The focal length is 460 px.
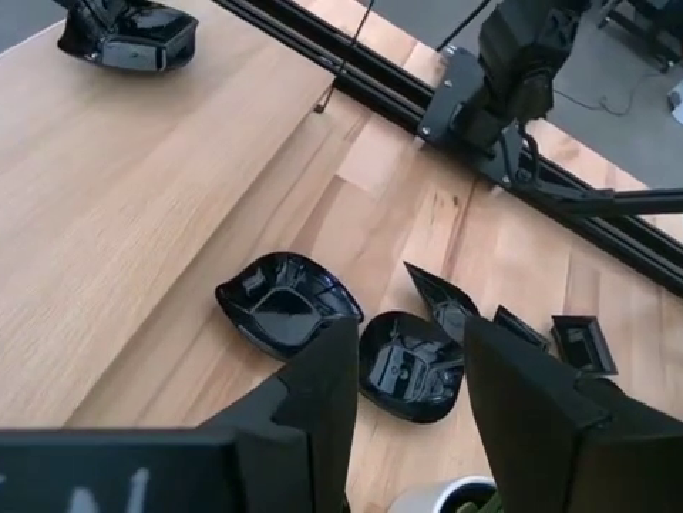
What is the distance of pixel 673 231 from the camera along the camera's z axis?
60.7cm

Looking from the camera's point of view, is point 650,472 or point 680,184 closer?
point 650,472

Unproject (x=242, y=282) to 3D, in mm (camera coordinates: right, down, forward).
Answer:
(-71, 19, 341)

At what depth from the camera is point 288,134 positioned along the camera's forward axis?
1.320 ft

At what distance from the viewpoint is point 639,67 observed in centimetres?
309.7

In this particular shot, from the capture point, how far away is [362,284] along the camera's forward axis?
405 mm

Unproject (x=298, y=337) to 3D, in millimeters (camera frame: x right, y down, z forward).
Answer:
(-31, 58, 334)

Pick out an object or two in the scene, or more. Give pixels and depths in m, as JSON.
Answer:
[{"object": "plates", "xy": [403, 378], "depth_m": 0.341}]

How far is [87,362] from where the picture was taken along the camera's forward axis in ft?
0.869

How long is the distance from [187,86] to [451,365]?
31.2cm

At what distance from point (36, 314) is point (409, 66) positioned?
49.2 centimetres

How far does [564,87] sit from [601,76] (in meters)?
0.466

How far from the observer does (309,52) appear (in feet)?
1.692

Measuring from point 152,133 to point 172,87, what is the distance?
0.172 ft

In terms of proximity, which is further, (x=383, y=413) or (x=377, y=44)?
(x=377, y=44)

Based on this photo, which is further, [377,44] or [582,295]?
[377,44]

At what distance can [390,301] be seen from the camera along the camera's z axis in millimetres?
405

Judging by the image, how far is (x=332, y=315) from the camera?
1.139 ft
